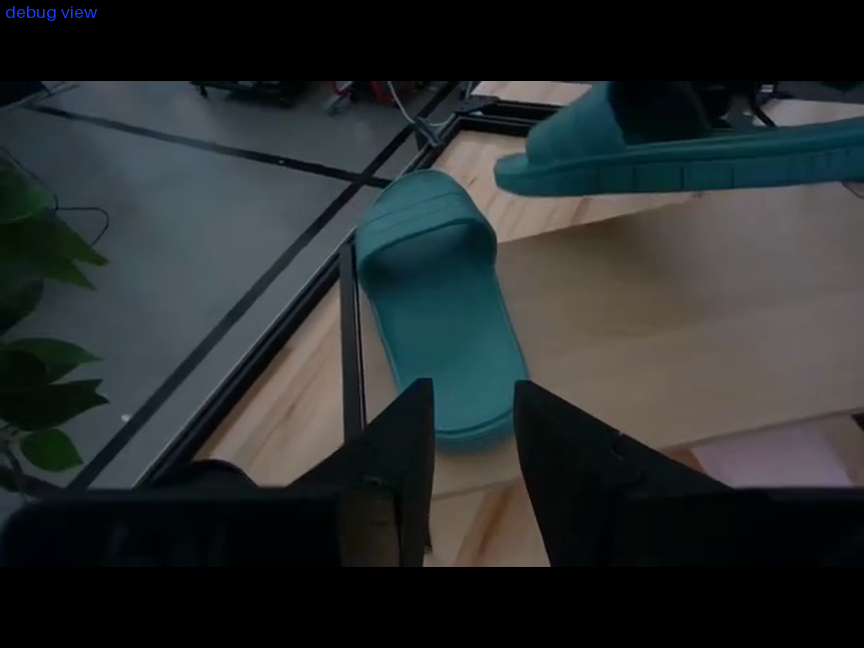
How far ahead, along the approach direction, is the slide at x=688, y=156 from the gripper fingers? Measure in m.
0.159 m.
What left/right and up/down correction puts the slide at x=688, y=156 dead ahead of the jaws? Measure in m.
Right: 0.128 m, up: 0.063 m.
